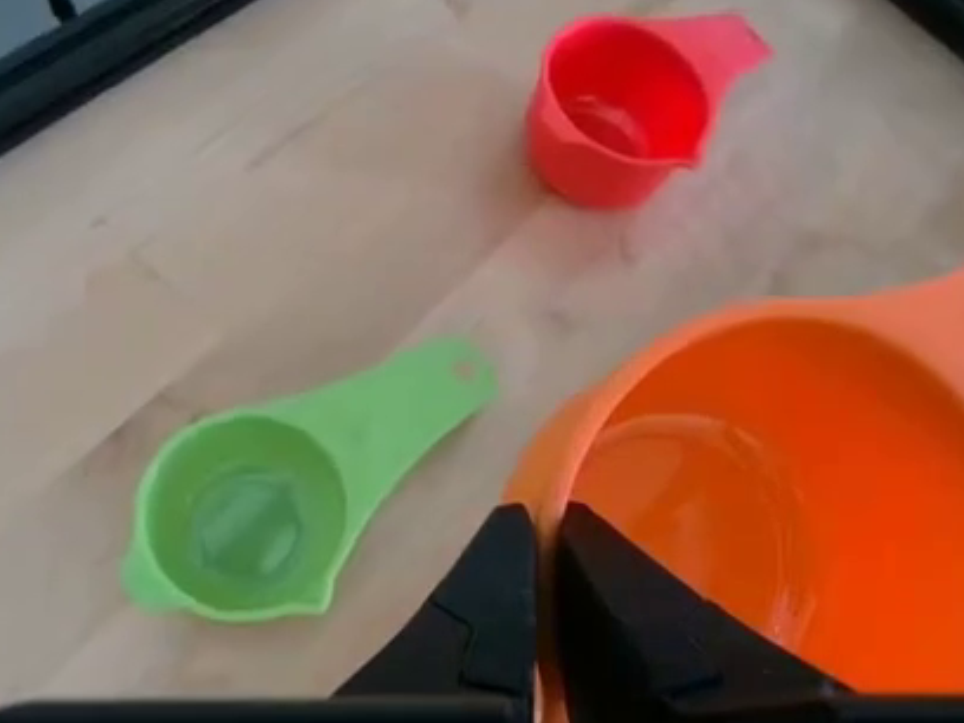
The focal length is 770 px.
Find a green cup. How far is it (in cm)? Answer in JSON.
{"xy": [268, 483], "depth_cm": 25.4}
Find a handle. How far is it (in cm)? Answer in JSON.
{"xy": [383, 412], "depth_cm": 25.4}
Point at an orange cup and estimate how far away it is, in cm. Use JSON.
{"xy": [835, 450], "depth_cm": 13.9}
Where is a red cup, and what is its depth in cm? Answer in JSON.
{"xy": [636, 72], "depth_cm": 32.6}
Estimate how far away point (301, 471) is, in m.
0.249
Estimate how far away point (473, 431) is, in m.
0.290
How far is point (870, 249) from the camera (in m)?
0.367
